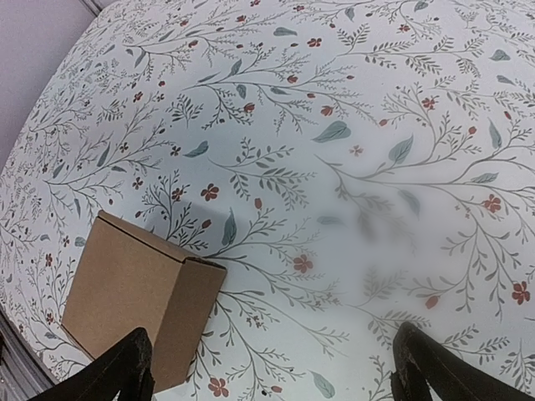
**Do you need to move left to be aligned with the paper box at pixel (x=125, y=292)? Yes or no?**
Yes

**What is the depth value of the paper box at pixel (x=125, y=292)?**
Estimated at 172 mm.

